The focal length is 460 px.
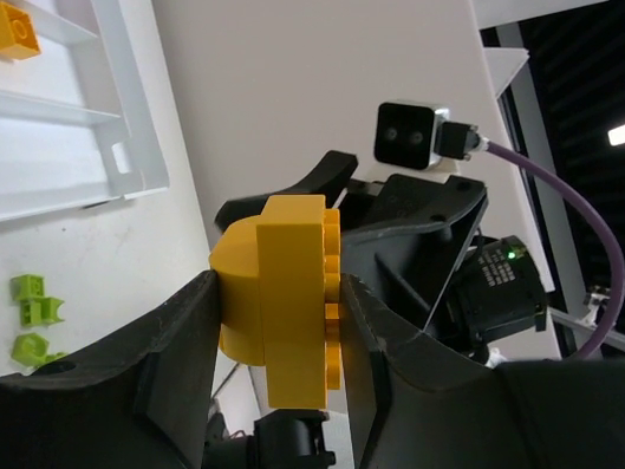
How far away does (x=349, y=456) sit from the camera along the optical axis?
1.596 ft

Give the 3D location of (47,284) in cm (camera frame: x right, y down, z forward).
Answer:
(-20.0, 3.7, 34.3)

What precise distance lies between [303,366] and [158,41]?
30.20 inches

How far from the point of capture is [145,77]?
66.3 cm

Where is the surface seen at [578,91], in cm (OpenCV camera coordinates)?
(167.0, -89.8, 289.7)

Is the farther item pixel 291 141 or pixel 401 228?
pixel 291 141

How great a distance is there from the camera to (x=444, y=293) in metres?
0.312

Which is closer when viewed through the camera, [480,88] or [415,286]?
[415,286]

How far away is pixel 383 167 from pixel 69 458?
0.919 feet

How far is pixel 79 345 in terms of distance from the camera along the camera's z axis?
36.5 centimetres

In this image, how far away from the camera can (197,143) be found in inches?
32.38

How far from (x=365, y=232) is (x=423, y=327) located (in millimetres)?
64

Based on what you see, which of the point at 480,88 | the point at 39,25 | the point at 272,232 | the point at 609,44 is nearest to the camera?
the point at 272,232

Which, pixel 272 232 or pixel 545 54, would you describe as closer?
pixel 272 232

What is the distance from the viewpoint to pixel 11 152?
331 millimetres

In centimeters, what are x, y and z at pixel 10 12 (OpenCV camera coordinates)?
(-22.6, -16.6, 33.6)

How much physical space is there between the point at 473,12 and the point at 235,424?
0.785 m

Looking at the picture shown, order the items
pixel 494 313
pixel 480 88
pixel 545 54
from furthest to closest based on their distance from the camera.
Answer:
pixel 545 54
pixel 480 88
pixel 494 313

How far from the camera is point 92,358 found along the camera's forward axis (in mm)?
79

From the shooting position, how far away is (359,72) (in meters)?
0.806

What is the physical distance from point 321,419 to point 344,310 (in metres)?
0.420

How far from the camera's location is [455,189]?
0.817ft

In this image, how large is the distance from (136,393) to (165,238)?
1.810 ft
